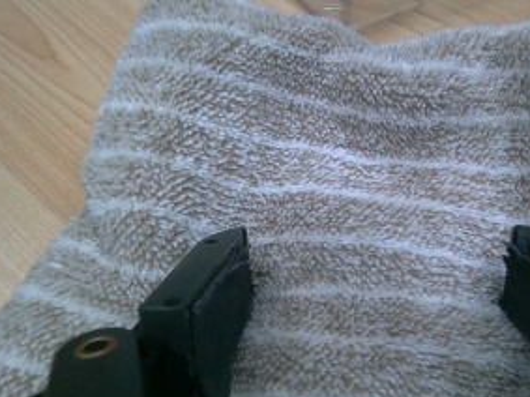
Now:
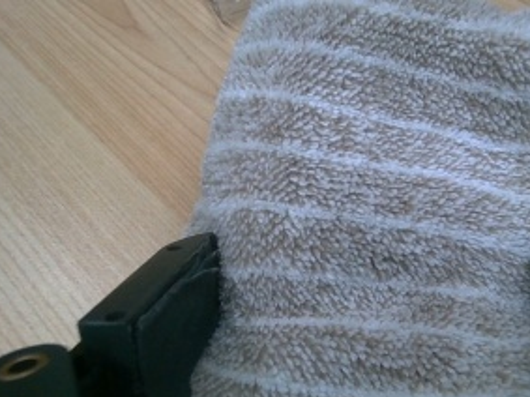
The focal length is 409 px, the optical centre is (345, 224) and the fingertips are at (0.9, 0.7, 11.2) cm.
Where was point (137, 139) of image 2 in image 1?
[48, 167]
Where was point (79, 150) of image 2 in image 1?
out of view
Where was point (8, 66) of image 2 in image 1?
out of view
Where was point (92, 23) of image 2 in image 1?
[7, 52]
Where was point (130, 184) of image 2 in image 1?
[37, 212]
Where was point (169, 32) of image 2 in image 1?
[88, 63]
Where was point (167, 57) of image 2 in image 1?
[84, 87]
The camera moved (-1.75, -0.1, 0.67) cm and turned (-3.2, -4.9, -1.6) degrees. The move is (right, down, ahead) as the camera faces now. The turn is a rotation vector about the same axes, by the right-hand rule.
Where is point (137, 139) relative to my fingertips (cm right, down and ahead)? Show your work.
Match in image 1: (48, 167)
Lens distortion: small
Corrected for the turn = (48, 167) rotated by (3.2, 4.9, 1.6) degrees = (98, 140)
Parallax in x = 98 - 137 = -39 px
Pixels from centre = 98 - 345 = -247 px
Depth = (focal length * move right - pixels from centre * move ahead) / parallax = (409 * (-1.75) - (-247) * 0.67) / (-39) = (-715.75 - (-165.49)) / (-39) = -550.26 / (-39) = 14.1 cm
Right of the camera = (x - centre x) * depth / focal length = (137 - 345) * 14.1 / 409 = -7.2 cm
Down from the camera = (y - centre y) * depth / focal length = (139 - 224) * 14.1 / 409 = -2.9 cm
Offset = (right, down, depth) - fingertips = (-7.2, -2.9, 14.1) - (0.9, 0.7, 11.2) = (-8.1, -3.6, 2.9) cm
Is that point where the fingertips would close? no
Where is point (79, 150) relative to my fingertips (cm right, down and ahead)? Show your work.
Match in image 1: out of view, so can't triangulate
Depth: about 13.0 cm
Right of the camera: about -8.6 cm
Down from the camera: about -2.4 cm
Offset = (right, down, depth) - fingertips = (-8.6, -2.4, 13.0) - (0.9, 0.7, 11.2) = (-9.5, -3.1, 1.8) cm
Is that point where the fingertips would close? no
